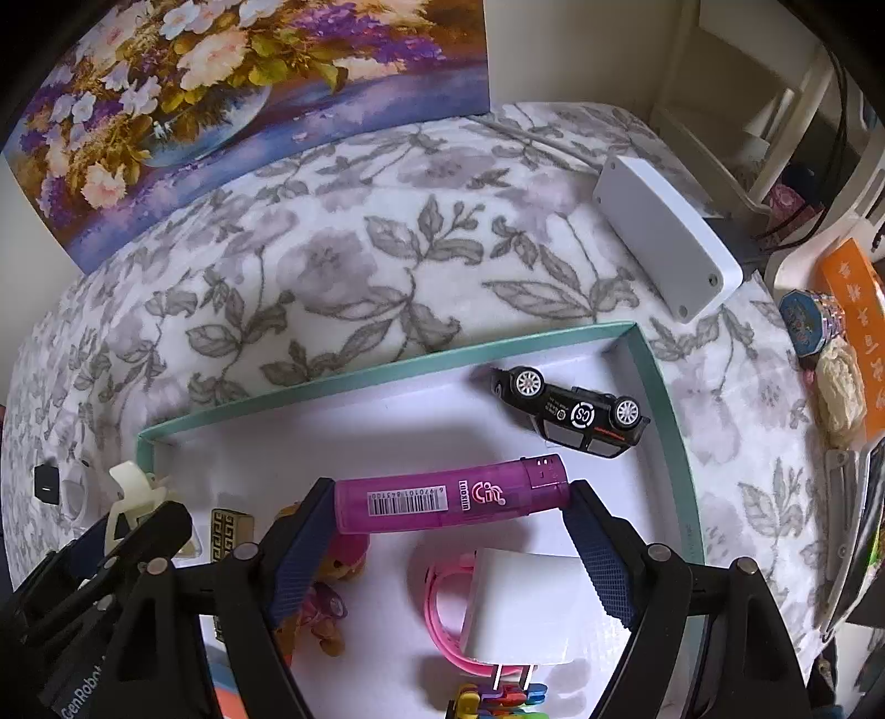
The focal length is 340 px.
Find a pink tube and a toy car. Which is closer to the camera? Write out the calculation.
Pink tube: pixel (505, 490), depth ≈ 10.8 cm
Toy car: pixel (594, 423), depth ≈ 13.1 cm
Comparison: 10.8 < 13.1
Closer: pink tube
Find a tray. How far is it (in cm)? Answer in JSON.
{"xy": [428, 413], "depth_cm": 16.6}
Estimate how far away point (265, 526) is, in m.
0.152
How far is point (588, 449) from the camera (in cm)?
13.6
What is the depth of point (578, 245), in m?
0.196
